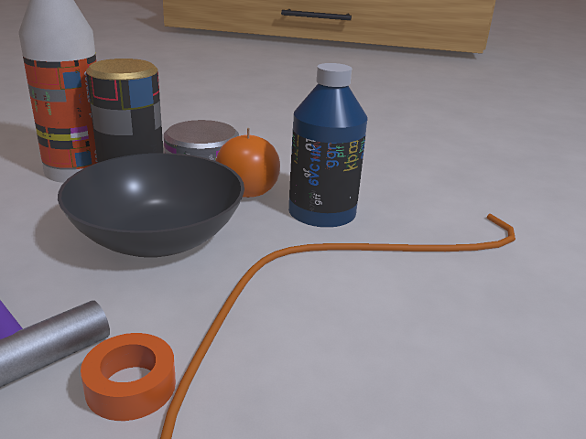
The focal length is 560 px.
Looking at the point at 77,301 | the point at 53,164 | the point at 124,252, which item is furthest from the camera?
the point at 53,164

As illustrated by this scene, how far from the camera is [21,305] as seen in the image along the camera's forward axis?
40.0cm

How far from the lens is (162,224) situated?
505 millimetres

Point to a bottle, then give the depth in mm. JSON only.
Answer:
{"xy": [327, 151], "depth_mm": 486}

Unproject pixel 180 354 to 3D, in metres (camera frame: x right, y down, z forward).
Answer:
(-0.074, 0.088, 0.366)

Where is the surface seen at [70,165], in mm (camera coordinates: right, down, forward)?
(-227, -55, 570)

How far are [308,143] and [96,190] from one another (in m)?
0.195

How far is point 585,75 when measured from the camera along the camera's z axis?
3.640 feet

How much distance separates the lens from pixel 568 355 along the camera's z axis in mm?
384

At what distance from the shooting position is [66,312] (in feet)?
1.171

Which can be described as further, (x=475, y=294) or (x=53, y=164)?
(x=53, y=164)

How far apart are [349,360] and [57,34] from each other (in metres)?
0.391

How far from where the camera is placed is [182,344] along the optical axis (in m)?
0.374

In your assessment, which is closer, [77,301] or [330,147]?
[77,301]

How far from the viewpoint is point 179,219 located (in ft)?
1.685

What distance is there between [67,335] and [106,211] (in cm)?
17.8

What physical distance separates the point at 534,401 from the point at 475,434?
5.1 centimetres

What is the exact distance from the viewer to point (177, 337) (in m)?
0.380
